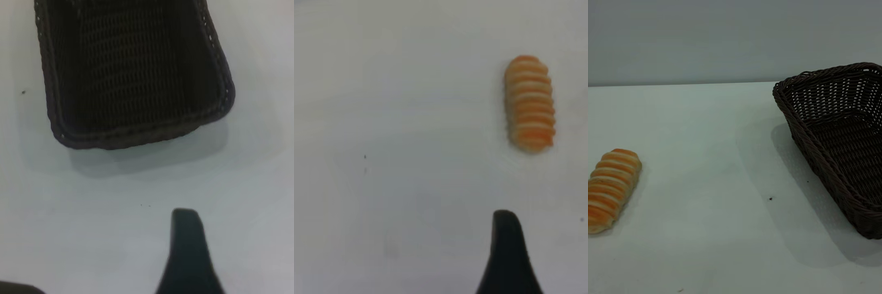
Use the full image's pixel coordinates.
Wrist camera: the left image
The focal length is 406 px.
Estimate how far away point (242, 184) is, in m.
0.48
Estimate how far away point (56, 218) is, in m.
0.48
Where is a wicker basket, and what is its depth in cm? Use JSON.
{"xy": [133, 66], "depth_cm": 55.6}
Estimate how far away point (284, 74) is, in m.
0.54
